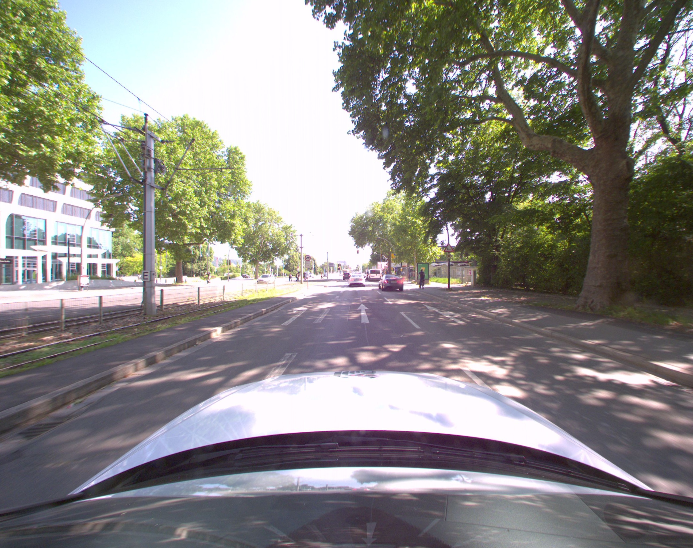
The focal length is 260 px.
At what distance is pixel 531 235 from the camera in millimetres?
15254

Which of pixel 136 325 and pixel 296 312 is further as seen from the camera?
pixel 296 312

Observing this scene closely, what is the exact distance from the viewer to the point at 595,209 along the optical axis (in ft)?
25.9

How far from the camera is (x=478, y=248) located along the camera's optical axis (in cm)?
2195

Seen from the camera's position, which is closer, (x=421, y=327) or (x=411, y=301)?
(x=421, y=327)

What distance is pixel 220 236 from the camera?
3244 cm

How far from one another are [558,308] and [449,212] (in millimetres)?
12233

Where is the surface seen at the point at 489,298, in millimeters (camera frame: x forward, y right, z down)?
(13052, 6950, 1294)

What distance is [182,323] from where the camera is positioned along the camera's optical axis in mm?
7788

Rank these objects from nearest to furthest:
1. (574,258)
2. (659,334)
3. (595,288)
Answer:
(659,334) → (595,288) → (574,258)

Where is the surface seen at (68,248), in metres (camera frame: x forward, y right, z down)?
(34.00, -37.11, -3.02)

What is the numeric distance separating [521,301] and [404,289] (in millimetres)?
13145

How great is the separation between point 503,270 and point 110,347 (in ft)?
73.5

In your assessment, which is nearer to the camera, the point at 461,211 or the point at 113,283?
the point at 461,211

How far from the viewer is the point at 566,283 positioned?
14.4 metres

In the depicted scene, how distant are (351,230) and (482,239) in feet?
119

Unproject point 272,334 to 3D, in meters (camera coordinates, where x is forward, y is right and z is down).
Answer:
(6.74, -2.04, 1.58)

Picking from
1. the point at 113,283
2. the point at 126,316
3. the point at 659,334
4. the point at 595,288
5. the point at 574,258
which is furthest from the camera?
the point at 113,283

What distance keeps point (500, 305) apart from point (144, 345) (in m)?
11.7

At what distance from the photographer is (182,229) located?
2777cm

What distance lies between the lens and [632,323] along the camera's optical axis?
6165 mm

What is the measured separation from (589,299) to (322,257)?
65.4 meters

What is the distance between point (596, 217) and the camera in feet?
25.8
